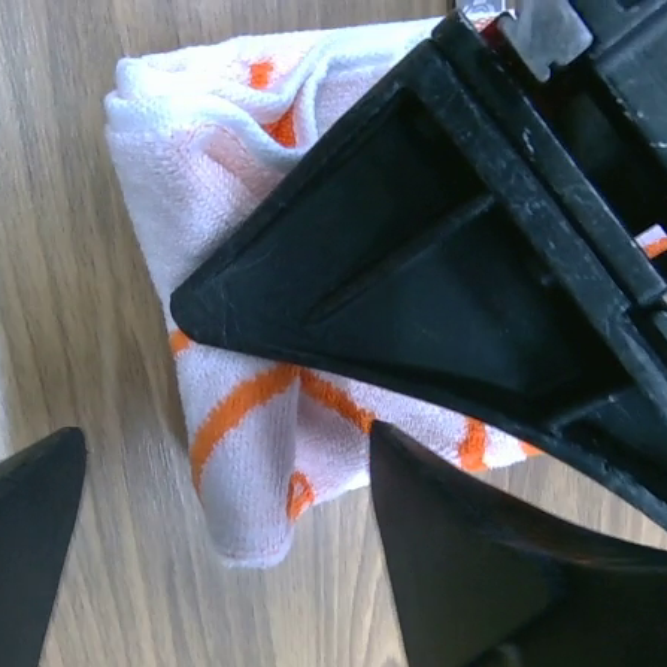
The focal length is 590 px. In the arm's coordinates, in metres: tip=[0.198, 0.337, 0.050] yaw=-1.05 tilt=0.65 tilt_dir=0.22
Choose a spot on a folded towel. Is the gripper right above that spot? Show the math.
Folded towel: pixel (214, 194)
Where the gripper would land: (225, 438)
Error right in the image ≈ -0.003 m
Error up in the image ≈ 0.058 m
Image right, in the arm's axes = (cos(yaw), sin(yaw)) = (cos(-1.05), sin(-1.05)) = (0.498, -0.867)
Image up, in the arm's axes = (-sin(yaw), cos(yaw)) = (0.867, 0.498)
Move = error right × image right + error up × image up = -0.003 × (0.498, -0.867) + 0.058 × (0.867, 0.498) = (0.049, 0.031) m
New position = tip + move = (0.198, 0.337) + (0.049, 0.031) = (0.247, 0.368) m
Distance to move = √(0.049² + 0.031²) = 0.058 m
Lined up (within 0.02 m)? 0.058 ≥ 0.02, so no
